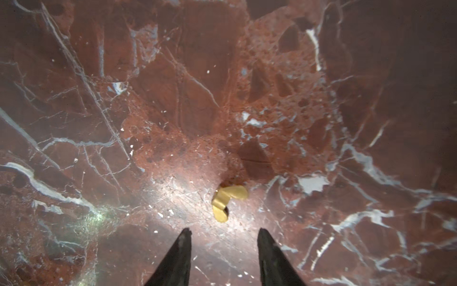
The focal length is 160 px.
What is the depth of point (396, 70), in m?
0.106
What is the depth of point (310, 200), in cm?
12.6
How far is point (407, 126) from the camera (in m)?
0.110
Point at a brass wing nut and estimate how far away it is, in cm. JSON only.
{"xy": [221, 197], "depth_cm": 12.3}
